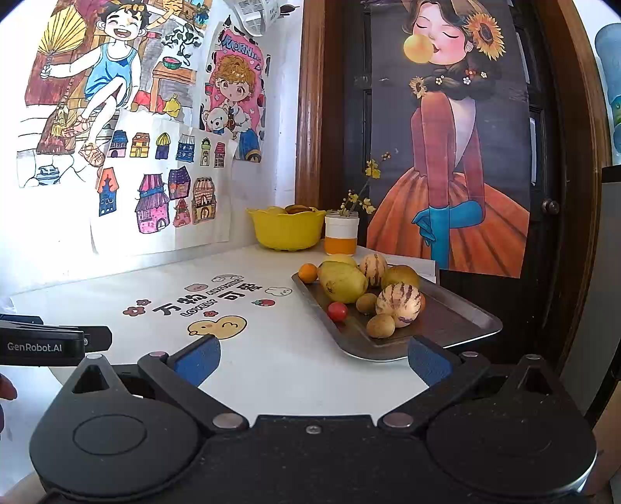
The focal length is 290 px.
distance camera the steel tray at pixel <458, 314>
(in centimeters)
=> The camera is 34 centimeters from the steel tray at pixel <458, 314>.
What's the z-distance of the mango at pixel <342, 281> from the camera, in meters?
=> About 0.38 meters.
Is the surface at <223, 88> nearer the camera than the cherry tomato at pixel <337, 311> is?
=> no
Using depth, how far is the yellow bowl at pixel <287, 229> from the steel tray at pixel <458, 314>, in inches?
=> Looks like 18 inches.
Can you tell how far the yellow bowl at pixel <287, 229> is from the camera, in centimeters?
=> About 68 centimeters from the camera.
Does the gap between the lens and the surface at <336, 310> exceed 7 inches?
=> yes
